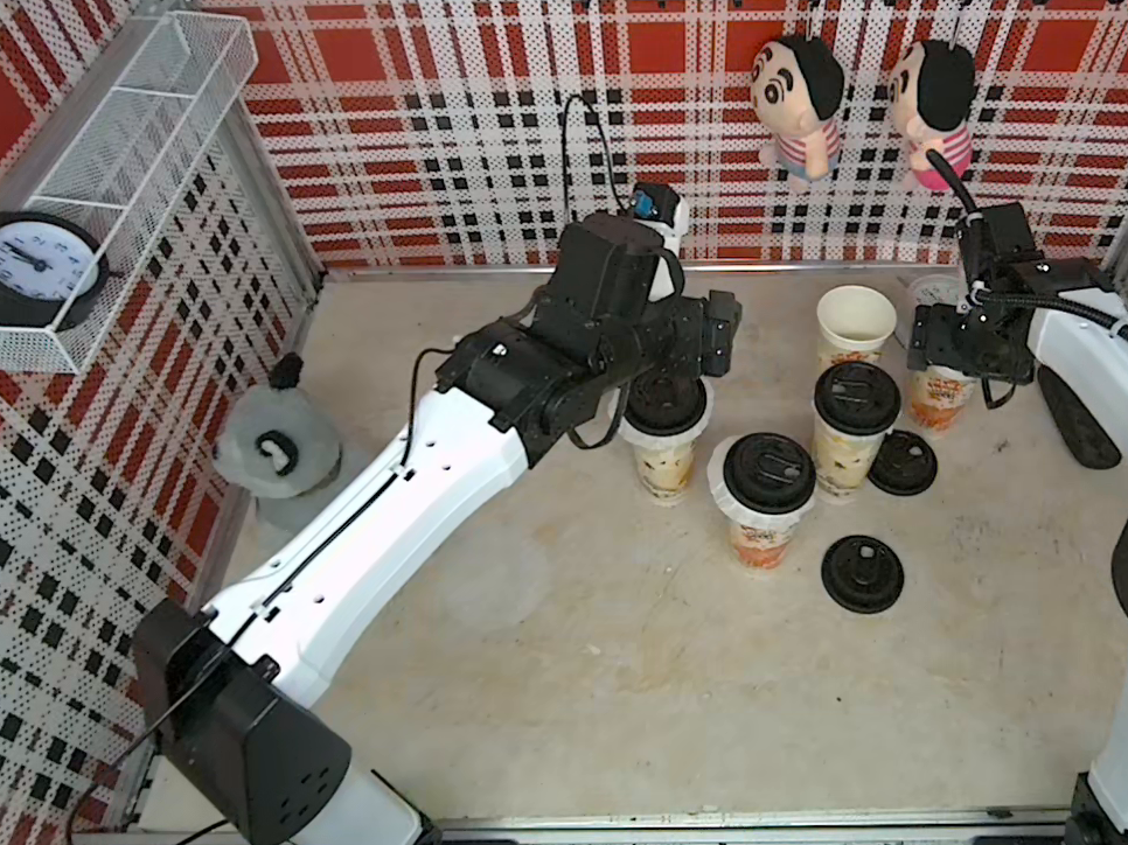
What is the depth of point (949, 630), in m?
0.901
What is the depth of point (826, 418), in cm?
87.5
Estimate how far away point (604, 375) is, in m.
0.552
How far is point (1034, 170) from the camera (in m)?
1.164
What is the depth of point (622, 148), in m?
1.133
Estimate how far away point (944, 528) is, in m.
0.985
